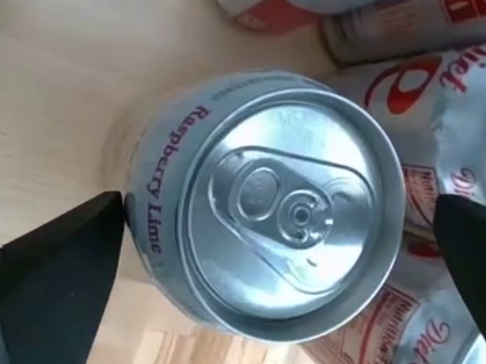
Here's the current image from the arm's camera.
What distance separates the can from the camera? A rough figure will do. Answer: 9 centimetres.
Estimate depth: the shelf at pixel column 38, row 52. A rough figure will do. Answer: 18 centimetres.
Width across the can, please. A rough figure will do. Answer: 6 centimetres.
